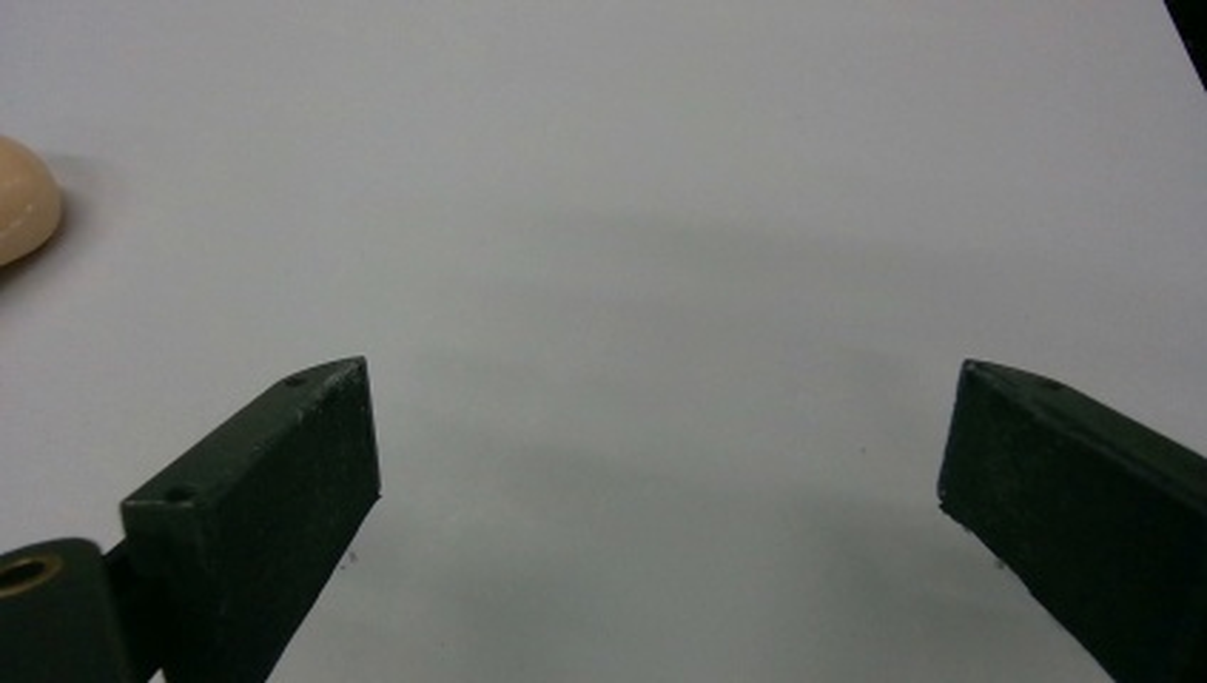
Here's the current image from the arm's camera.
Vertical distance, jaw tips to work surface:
1.7 cm.
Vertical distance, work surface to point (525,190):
0.0 cm.
